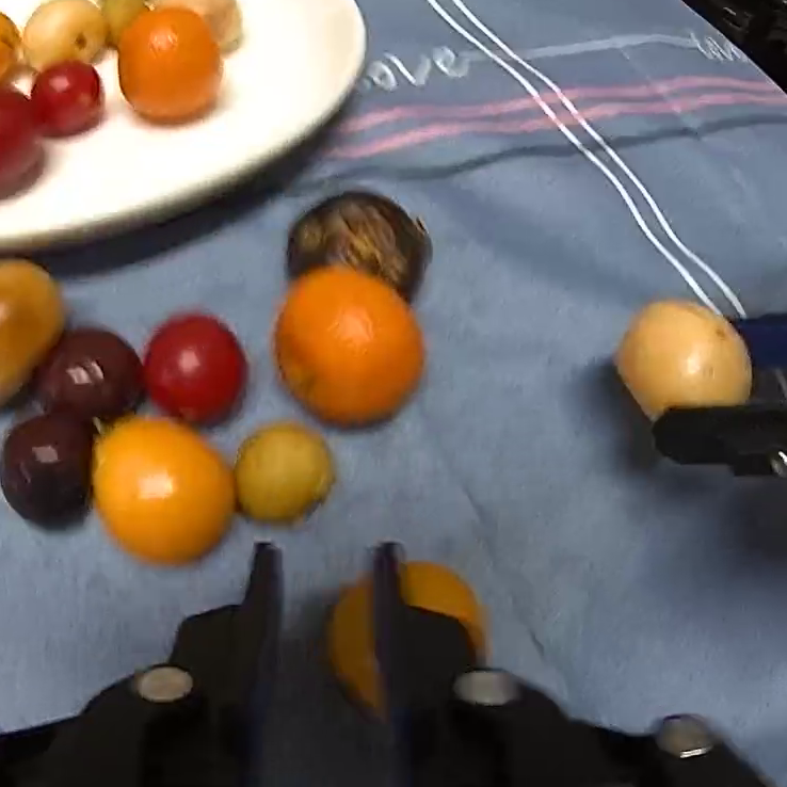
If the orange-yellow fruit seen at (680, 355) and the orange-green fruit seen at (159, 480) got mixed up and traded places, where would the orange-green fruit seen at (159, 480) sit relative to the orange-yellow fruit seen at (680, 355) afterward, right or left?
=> Right
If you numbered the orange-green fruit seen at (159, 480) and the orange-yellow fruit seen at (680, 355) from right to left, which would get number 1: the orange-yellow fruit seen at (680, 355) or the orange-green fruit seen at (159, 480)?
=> The orange-yellow fruit
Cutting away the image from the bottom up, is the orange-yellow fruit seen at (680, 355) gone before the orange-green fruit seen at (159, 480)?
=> No
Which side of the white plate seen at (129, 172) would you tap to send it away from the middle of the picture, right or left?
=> Right
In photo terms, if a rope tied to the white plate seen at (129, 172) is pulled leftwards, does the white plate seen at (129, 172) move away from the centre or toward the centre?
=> Away from the centre
